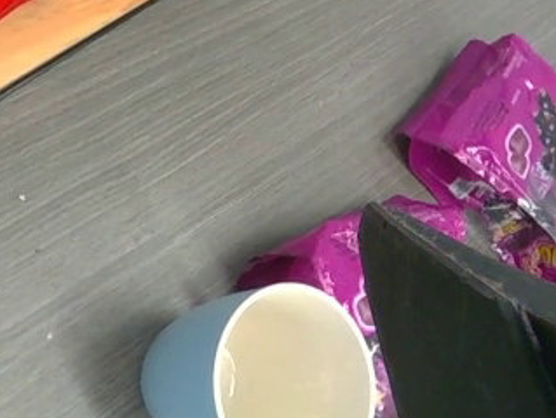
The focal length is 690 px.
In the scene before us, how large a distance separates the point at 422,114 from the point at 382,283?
38.1 cm

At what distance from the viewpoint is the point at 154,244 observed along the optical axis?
0.387 metres

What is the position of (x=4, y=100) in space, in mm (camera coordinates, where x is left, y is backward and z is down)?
(149, -354, -59)

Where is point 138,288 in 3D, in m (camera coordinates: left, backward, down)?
(0.077, -0.376, 0.043)

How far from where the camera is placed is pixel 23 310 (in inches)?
13.35

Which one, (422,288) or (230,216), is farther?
(230,216)

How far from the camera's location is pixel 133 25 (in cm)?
40.8

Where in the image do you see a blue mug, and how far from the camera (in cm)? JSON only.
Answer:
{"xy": [288, 392], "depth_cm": 34.5}

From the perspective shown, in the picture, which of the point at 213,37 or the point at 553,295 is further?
the point at 213,37

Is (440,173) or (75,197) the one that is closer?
(75,197)

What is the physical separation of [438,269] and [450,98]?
16.33 inches

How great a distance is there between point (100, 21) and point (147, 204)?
0.359 feet

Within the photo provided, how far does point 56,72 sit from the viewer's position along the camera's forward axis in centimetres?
37.3

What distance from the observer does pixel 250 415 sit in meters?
0.357

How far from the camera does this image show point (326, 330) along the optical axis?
1.077ft

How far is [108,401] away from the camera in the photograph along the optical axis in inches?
13.98

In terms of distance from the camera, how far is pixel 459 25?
22.81 inches

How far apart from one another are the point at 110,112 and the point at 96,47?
41mm
